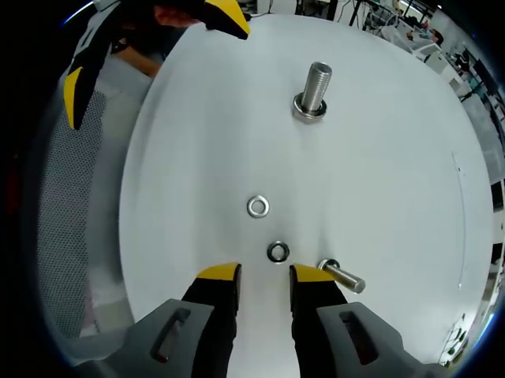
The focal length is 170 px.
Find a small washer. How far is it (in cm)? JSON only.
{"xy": [274, 244], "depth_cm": 13.7}
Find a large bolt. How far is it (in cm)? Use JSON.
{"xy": [309, 105], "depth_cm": 14.3}
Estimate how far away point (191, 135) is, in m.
0.16
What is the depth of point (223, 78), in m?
0.18
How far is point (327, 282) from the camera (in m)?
0.07
